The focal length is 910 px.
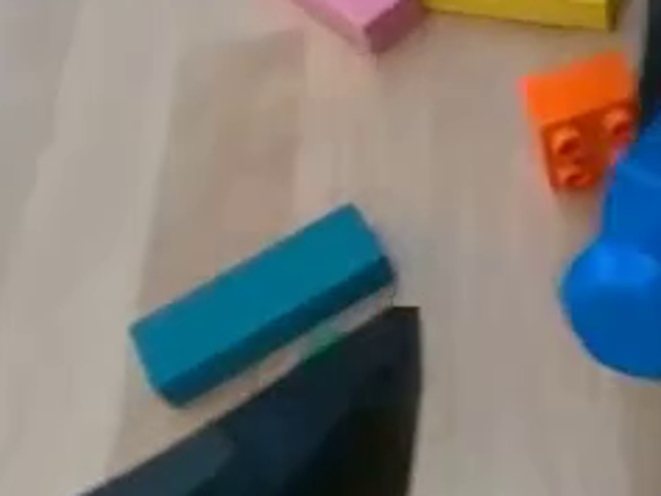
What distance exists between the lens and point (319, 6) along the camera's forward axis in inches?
12.95

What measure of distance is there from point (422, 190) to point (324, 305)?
0.049 metres

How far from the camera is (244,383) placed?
26.8 cm

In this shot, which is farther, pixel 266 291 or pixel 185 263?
pixel 185 263

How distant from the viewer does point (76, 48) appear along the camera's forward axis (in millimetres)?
369

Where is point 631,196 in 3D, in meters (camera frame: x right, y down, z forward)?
(0.053, -0.009, 0.152)

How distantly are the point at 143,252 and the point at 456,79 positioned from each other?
0.376 feet

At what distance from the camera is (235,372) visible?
0.880 ft

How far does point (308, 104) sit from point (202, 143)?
0.038m

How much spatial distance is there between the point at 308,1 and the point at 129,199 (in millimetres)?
93

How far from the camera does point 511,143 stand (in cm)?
28.1

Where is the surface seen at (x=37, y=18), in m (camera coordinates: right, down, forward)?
(-0.113, -0.092, 0.387)

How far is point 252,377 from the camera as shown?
0.268m

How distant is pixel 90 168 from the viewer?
13.09 inches

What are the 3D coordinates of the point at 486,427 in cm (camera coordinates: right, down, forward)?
(4.1, 4.7, 23.6)

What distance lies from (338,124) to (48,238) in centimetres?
10.1

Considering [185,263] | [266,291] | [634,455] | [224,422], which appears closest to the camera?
[224,422]

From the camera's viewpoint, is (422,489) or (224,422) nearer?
(224,422)

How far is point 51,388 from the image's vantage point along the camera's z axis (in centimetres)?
28.9

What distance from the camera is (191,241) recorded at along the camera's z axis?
302mm

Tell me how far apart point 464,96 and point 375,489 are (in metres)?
0.224

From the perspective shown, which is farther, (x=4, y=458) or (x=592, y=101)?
(x=4, y=458)

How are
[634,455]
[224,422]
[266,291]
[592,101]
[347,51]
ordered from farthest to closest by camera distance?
[347,51], [266,291], [592,101], [634,455], [224,422]
